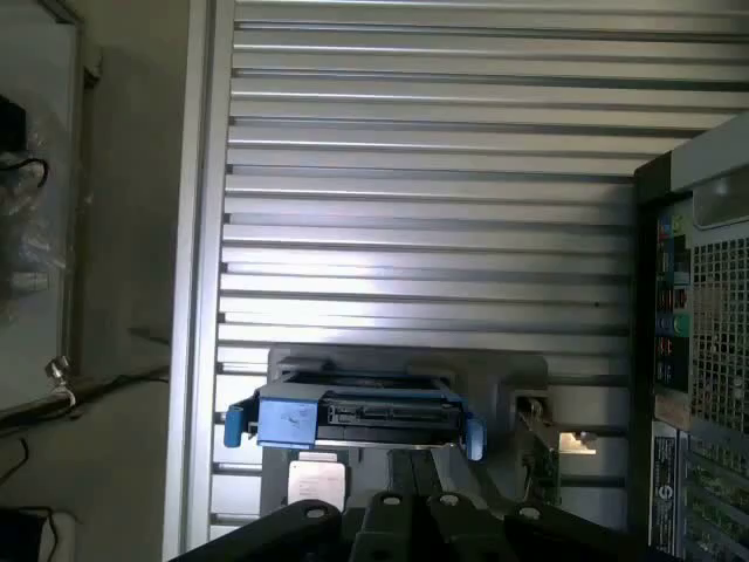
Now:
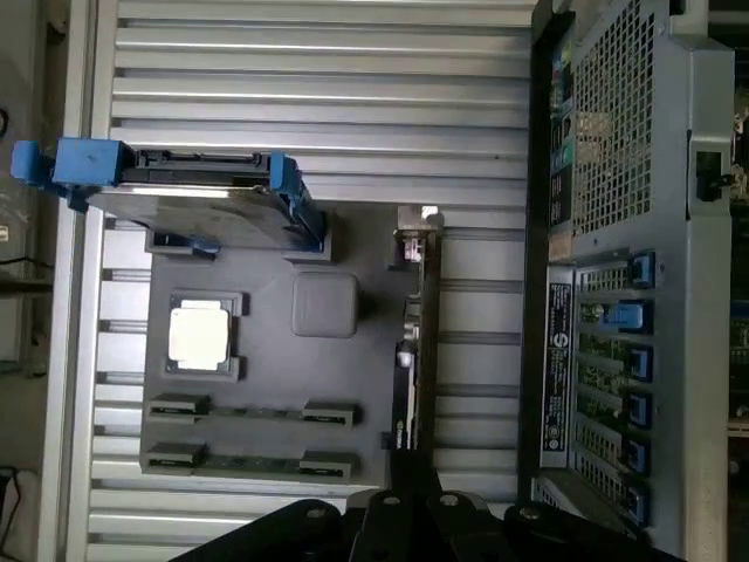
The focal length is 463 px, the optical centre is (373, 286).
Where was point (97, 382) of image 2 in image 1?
[212, 522]
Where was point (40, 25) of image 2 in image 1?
[79, 74]
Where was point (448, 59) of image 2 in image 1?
[551, 207]
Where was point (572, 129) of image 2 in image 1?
[689, 304]
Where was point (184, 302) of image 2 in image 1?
[301, 454]
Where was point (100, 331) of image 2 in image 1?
[213, 474]
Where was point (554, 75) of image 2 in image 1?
[659, 237]
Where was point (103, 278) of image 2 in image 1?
[215, 421]
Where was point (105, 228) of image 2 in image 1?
[217, 374]
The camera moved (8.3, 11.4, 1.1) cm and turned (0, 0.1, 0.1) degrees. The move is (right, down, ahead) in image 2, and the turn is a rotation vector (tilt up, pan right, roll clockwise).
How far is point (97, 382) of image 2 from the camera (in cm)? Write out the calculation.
In image 1: (212, 522)
Lens distortion: small
Corrected for the turn = (212, 522) rotated by (0, -0.1, -0.1) degrees = (212, 522)
Parallax in y = 522 − 382 = 140 px
Pixels from centre = 522 − 286 = 236 px
Depth = (focal length × move down − pixels from centre × move ahead) ÷ parallax = (463 × 11.4 − 236 × 1.1) ÷ 140 = (5278.2 − 259.6) ÷ 140 = 5018.6 ÷ 140 = 35.8 cm
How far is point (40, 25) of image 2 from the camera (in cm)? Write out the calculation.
In image 1: (79, 74)
Lens distortion: small
Corrected for the turn = (79, 74) rotated by (0, -0.1, -0.1) degrees = (77, 74)
Parallax in y = 74 − 25 = 49 px
Pixels from centre = 74 − 286 = -212 px
Depth = (focal length × move down − pixels from centre × move ahead) ÷ parallax = (463 × 11.4 − (-212) × 1.1) ÷ 49 = (5278.2 − (-233.2)) ÷ 49 = 5511.4 ÷ 49 = 112.5 cm
